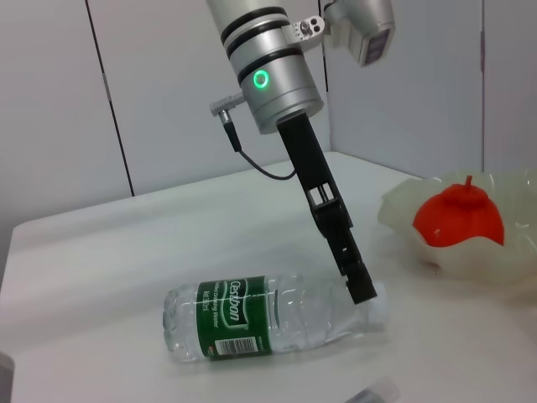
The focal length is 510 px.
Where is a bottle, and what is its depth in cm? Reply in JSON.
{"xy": [262, 315], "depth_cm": 39.0}
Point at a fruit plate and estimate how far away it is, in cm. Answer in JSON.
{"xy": [478, 258], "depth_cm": 44.9}
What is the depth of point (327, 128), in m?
1.03
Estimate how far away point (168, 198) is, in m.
0.87
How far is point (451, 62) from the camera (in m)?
0.67
